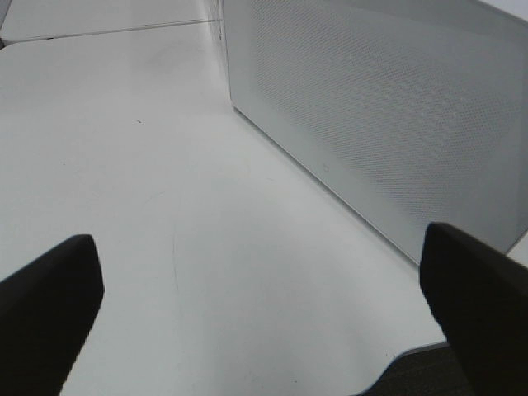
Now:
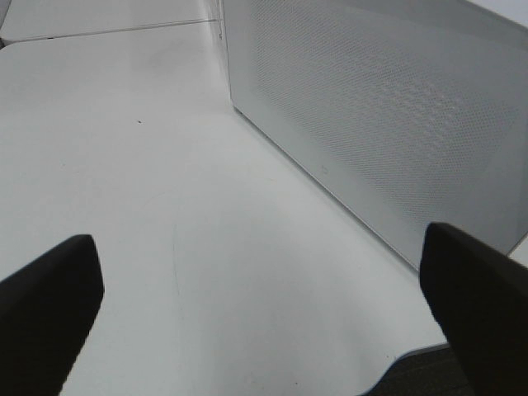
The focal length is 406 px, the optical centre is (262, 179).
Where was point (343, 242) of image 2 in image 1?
[344, 242]
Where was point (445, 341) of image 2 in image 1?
[444, 340]
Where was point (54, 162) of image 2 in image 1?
[54, 160]
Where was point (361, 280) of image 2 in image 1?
[363, 279]
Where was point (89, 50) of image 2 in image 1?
[89, 50]
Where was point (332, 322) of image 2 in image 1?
[334, 322]
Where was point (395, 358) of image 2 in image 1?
[394, 356]
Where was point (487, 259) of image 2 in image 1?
on the gripper
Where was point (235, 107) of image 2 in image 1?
[235, 107]
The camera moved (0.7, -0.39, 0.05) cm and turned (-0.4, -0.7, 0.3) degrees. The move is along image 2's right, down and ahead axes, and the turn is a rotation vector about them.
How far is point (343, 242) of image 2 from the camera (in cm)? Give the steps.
Match in image 1: (344, 242)
Lens distortion: small
Corrected for the turn = (344, 242) rotated by (0.4, 0.7, -0.3) degrees = (349, 239)
Parallax in x = 349 - 343 = 6 px, too small to triangulate
Estimated depth: about 42.8 cm
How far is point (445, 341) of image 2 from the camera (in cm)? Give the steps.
Match in image 1: (444, 340)
Lens distortion: small
Corrected for the turn = (444, 340) rotated by (0.4, 0.7, -0.3) degrees = (450, 337)
Parallax in x = 450 - 445 = 5 px, too small to triangulate
Estimated depth: about 36.3 cm
